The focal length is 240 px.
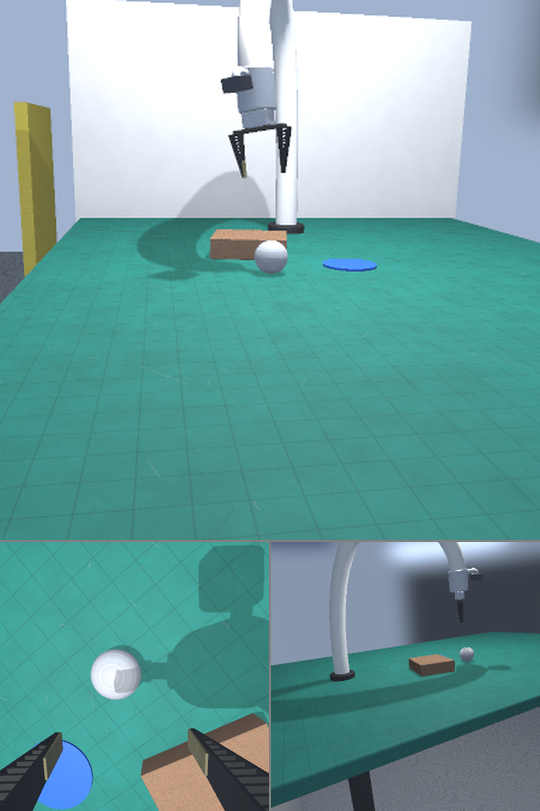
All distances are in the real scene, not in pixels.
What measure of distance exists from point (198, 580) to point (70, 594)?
151 mm

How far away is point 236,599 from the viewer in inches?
10.87

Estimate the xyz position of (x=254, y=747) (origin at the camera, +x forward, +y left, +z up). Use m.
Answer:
(0.256, -0.123, -0.073)

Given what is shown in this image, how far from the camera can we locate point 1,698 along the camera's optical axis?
0.322 m

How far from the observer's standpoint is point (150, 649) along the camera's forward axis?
0.293 metres

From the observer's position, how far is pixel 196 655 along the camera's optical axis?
28.8 centimetres

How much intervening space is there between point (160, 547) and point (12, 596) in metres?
0.192

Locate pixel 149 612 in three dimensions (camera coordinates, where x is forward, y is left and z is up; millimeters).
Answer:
(288, -17, 75)

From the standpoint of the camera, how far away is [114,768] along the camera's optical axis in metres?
0.317

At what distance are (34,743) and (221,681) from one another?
0.843 ft

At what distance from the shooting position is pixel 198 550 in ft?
0.897

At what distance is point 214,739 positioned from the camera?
273mm

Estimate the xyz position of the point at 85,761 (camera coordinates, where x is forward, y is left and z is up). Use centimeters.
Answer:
(31.6, 6.4, -11.2)

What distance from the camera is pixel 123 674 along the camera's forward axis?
0.245 meters

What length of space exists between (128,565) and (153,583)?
3.6cm

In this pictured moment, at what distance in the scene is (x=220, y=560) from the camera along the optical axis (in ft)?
0.895
